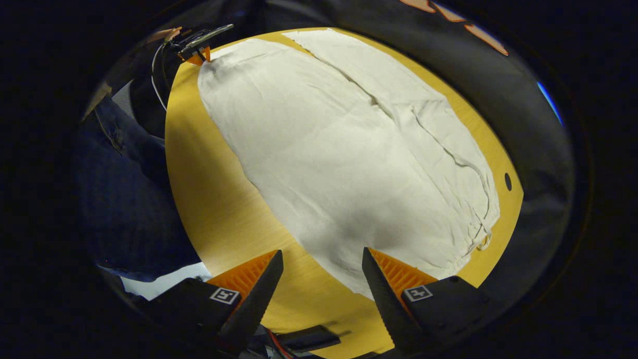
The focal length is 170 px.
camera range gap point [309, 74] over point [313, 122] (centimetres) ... 3.5
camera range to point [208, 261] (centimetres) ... 14.4
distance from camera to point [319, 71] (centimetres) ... 23.2
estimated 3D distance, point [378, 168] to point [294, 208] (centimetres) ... 10.3
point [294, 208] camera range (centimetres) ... 16.2
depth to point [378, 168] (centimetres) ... 17.7
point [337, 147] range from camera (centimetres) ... 18.3
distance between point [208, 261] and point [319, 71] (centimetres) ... 36.1
